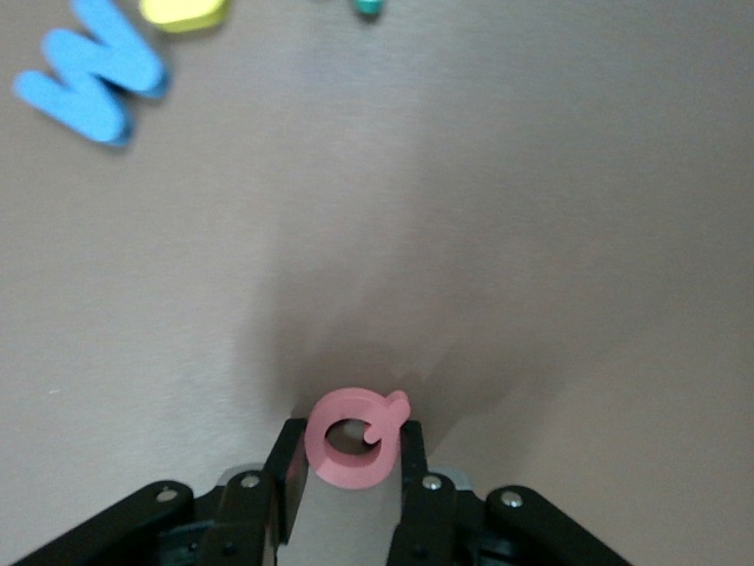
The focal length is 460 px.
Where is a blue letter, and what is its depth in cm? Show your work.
Pixel: (119, 58)
Endpoints: (62, 123), (132, 27)
Size in pixels = √((132 - 62)² + (123 - 27)²) = 119 px
Actual size ≈ 3.5 cm
Distance from the camera = focal length × actual size / size in pixels = 460 × 3.5 / 119 = 13.5 cm
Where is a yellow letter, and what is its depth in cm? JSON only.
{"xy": [171, 20], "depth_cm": 13.2}
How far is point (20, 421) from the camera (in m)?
0.157
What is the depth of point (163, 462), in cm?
16.0
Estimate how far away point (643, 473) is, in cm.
16.1
